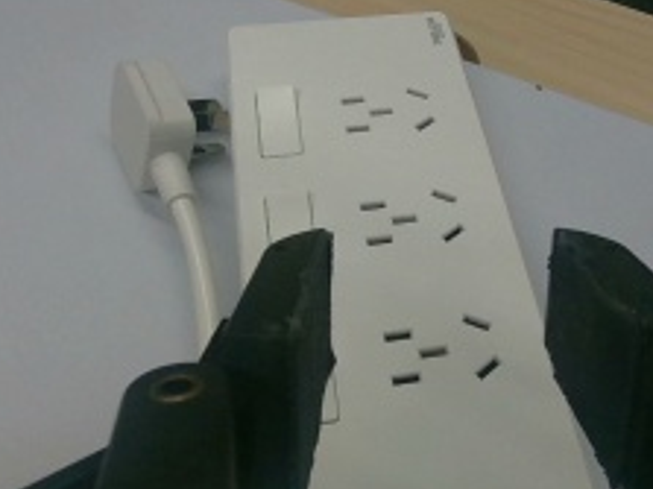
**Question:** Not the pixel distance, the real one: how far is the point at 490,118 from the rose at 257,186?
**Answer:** not in the image

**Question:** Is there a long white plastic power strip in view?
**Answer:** yes

